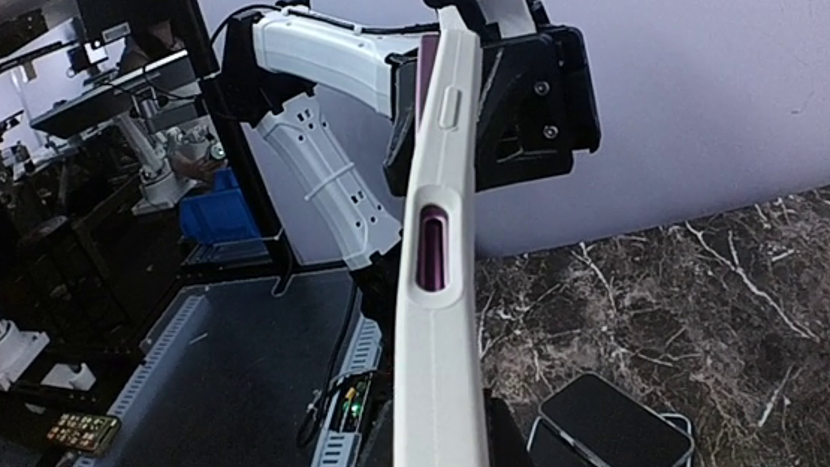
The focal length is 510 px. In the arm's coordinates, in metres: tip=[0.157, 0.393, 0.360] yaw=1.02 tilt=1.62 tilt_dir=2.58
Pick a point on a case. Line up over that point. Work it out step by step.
Case: pixel (438, 295)
Going straight down, the gripper lands at: (443, 420)
Error right in the picture ≈ 0.007 m
Error up in the picture ≈ -0.005 m, ignoring height (the point only appears above the landing spot because of the viewpoint)
Picture right, in the arm's axes = (cos(yaw), sin(yaw)) = (cos(1.02), sin(1.02)) = (0.523, 0.852)
Picture up, in the arm's axes = (-sin(yaw), cos(yaw)) = (-0.852, 0.523)
Move = error right * picture right + error up * picture up = 0.007 * (0.523, 0.852) + (-0.005) * (-0.852, 0.523) = (0.008, 0.003) m
New position = tip + move = (0.157, 0.393) + (0.008, 0.003) = (0.165, 0.396) m
Length of the move = sqrt(0.008^2 + 0.003^2) = 0.009 m
Lined up to begin with (within 0.02 m)? 0.009 < 0.02, so yes
